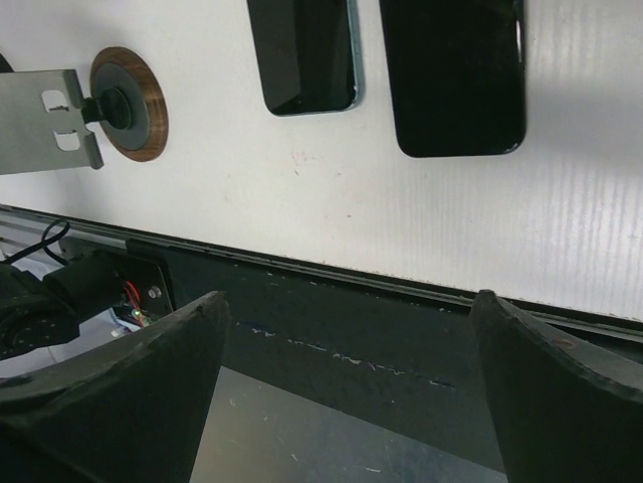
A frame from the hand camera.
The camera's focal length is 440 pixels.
quick q: the surface at (393, 352) under 20 in from the cam? Return a boolean.
True
distance the surface at (393, 352) and the surface at (632, 322)
I need it in inches.
6.3 in
What's the straight distance from the surface at (245, 432) over to the surface at (581, 457)? I need it in inches.
19.1 in
how far away is the surface at (581, 417) from the surface at (606, 429)
I need it in inches.
0.3 in
